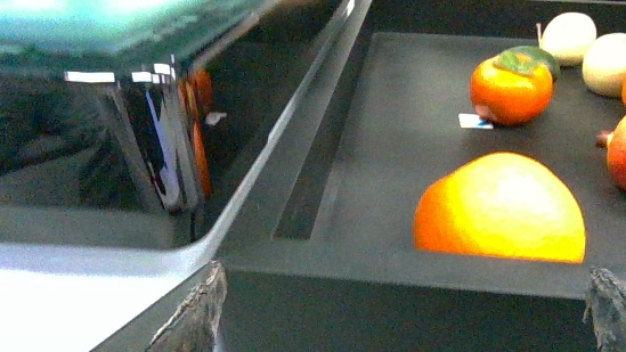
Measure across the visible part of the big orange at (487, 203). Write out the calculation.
True size: about 8.3 cm
Edges: (421, 198), (581, 210)
Size in pixels = sqrt((581 - 421)^2 + (210 - 198)^2) = 160 px
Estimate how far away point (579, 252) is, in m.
0.221
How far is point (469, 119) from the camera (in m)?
0.505
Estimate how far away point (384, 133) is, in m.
0.470
